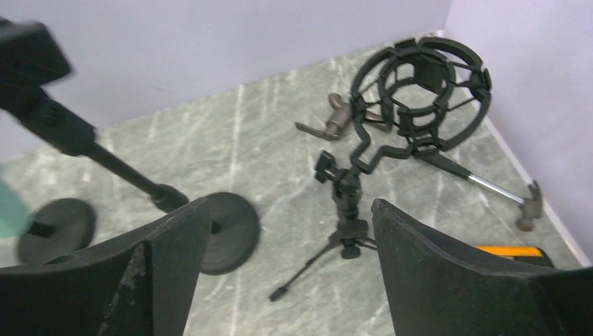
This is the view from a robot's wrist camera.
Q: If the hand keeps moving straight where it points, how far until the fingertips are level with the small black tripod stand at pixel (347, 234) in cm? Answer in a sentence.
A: In the pointing direction, the distance still to close between the jaws and the small black tripod stand at pixel (347, 234) is 3.3 cm.
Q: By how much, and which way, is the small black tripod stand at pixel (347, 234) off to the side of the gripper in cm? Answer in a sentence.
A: The arm's lateral step to align the jaws with the small black tripod stand at pixel (347, 234) is 4.2 cm right.
